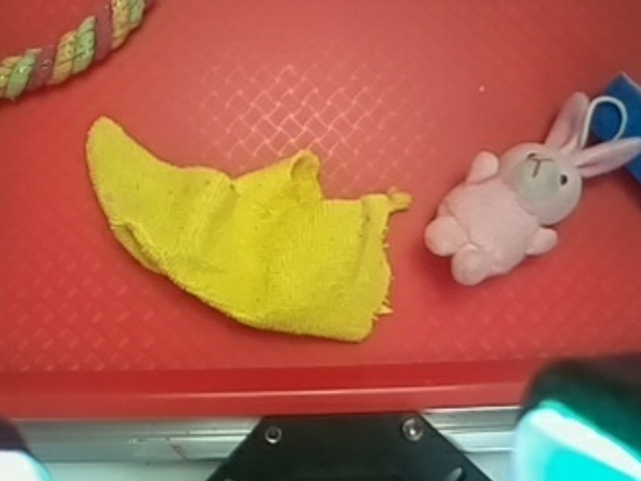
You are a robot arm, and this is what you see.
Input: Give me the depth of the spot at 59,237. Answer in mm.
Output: 283
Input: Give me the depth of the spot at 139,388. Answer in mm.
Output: 274
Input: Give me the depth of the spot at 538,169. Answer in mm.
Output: 273
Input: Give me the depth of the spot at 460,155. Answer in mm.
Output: 299
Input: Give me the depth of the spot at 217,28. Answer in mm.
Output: 295
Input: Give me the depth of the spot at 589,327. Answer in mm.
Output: 298
